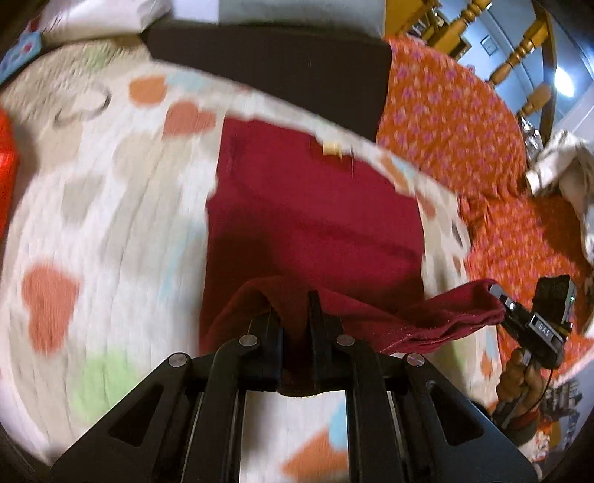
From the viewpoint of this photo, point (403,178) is 0.52 meters away.
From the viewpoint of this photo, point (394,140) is 0.54 meters away.
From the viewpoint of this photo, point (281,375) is 0.06 meters away.
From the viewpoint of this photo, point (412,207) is 0.42 meters away.
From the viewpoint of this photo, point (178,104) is 0.29 meters away.
